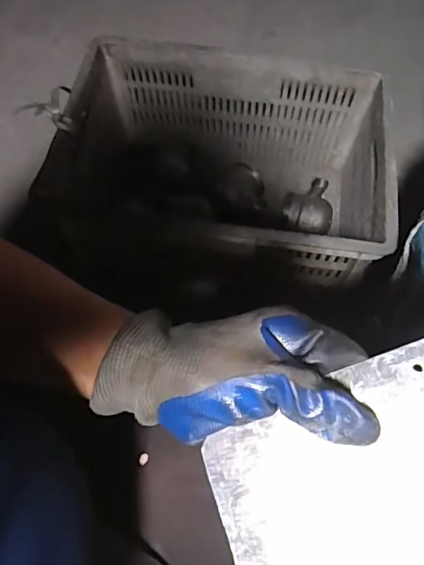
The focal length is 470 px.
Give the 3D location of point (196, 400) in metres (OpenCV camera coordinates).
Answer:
(-0.007, 0.055, 0.239)

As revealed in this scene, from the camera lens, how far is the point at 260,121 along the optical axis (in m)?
0.80

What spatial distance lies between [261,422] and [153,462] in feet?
0.40

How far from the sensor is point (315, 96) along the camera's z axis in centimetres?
71.3

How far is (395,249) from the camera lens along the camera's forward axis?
0.56 metres

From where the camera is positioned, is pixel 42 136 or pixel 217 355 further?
pixel 42 136

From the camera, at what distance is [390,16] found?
1157 millimetres

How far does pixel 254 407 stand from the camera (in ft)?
0.78

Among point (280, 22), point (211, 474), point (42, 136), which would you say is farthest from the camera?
point (280, 22)

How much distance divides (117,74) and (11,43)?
1.743 ft

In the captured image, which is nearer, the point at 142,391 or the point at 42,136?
the point at 142,391

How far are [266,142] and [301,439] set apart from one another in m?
0.69

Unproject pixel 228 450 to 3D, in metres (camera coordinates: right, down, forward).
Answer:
(0.009, 0.084, 0.260)

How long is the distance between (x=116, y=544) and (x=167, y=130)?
704 millimetres

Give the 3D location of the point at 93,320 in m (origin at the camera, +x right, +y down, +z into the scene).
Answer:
(-0.069, 0.021, 0.286)

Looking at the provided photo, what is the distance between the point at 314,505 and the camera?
0.822ft

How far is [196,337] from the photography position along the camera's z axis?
0.25 m

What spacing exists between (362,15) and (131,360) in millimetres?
1222

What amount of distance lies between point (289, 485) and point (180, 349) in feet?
0.28

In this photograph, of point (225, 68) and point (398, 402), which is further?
point (225, 68)

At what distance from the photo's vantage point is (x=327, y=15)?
1.11 meters

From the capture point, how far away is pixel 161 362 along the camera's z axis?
0.812 ft

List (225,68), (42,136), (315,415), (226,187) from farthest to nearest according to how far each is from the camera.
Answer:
(42,136) > (226,187) > (225,68) > (315,415)
